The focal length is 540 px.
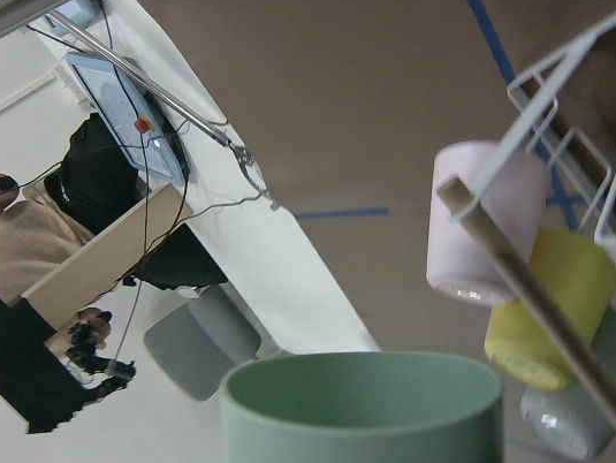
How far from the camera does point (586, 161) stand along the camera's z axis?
399 mm

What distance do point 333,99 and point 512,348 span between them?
1.022ft

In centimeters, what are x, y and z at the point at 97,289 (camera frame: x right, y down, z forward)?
(-46.9, 12.9, 120.9)

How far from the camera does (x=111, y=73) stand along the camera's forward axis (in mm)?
1010

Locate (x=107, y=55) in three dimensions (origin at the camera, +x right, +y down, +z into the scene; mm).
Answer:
(-331, -290, 886)

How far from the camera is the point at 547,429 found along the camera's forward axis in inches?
14.62

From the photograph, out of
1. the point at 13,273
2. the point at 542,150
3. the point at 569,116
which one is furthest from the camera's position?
the point at 13,273

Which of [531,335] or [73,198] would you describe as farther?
[73,198]

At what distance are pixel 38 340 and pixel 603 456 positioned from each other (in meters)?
1.04

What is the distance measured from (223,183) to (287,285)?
0.28 meters

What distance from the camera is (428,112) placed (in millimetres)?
470

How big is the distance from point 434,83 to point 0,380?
3.456 feet

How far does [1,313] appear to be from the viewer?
3.606 ft

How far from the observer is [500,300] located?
331 millimetres

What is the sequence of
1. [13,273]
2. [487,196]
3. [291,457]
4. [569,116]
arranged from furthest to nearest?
[13,273] → [569,116] → [487,196] → [291,457]

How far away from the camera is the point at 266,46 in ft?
1.82

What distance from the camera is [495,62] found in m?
0.40

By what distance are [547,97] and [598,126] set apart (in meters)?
0.10

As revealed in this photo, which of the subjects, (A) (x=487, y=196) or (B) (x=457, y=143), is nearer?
(A) (x=487, y=196)

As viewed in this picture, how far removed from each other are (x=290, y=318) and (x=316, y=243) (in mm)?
616

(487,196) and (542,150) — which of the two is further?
(542,150)

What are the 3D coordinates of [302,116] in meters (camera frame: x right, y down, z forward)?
(-0.006, -0.128, 0.596)

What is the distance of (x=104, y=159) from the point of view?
1.40 metres
